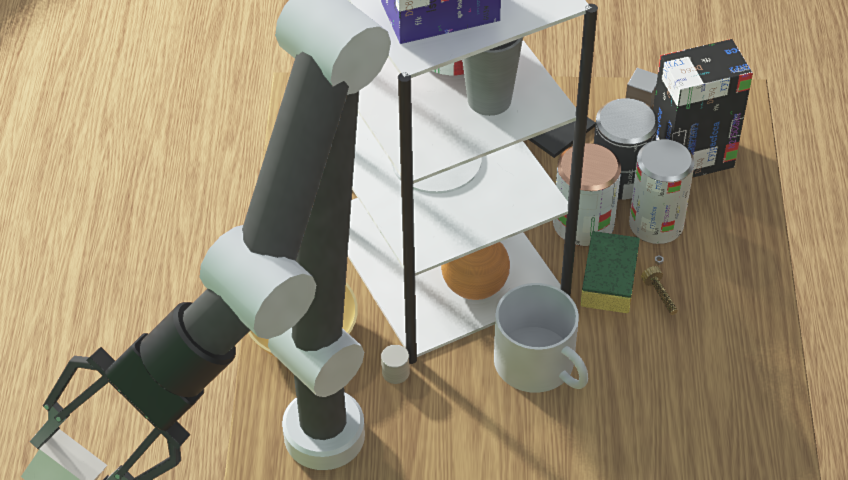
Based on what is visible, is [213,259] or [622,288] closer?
[213,259]

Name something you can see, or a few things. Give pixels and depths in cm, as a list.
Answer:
- mug [537,327]: 197.4 cm
- can [592,192]: 197.2 cm

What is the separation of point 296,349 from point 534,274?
1.303 feet

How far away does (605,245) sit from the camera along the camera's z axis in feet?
6.586

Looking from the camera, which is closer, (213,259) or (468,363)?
(213,259)

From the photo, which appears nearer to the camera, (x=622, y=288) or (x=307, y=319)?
(x=307, y=319)

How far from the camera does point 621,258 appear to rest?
6.545 feet

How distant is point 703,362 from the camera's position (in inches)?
76.60

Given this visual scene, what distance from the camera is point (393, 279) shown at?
6.622 ft

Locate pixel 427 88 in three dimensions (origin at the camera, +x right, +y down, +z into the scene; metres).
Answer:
(0.004, -0.159, 1.797)

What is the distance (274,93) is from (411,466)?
593mm

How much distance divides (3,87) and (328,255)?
179.5 centimetres

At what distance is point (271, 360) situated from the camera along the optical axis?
1953mm

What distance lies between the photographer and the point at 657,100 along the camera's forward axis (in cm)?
206.9

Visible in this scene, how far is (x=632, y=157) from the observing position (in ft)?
6.677

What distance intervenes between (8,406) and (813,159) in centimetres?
148.3

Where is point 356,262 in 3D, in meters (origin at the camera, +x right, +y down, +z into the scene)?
(-0.080, 0.027, 2.035)

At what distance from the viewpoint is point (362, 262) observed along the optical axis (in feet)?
6.676
